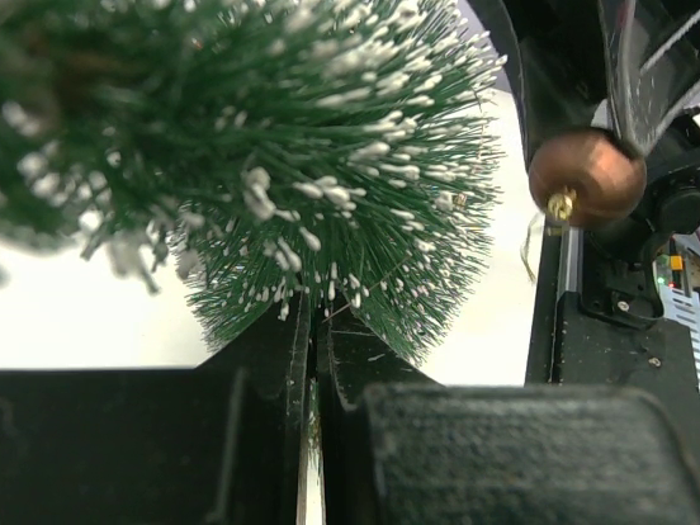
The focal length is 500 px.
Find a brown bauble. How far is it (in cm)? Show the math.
Pixel: (580, 169)
Endpoints: (540, 148), (632, 210)
Span in pixels = sqrt((632 - 540)^2 + (210 - 148)^2) = 111 px
Real span ≈ 4.5 cm
Depth = focal length * real span / span in pixels = 500 * 4.5 / 111 = 20.3 cm
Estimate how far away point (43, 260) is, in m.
0.444
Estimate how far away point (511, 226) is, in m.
0.529
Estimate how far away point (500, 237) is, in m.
0.518
